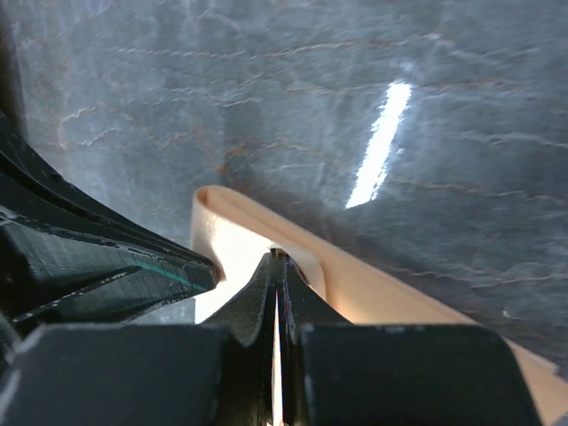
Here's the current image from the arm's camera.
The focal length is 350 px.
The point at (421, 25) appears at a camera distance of 11 centimetres.
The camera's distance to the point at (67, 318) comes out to 15 centimetres.
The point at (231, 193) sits 18 centimetres from the camera.
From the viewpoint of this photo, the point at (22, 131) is 33 centimetres away.
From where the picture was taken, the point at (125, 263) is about 15 centimetres away.
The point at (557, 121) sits 10 centimetres from the camera.
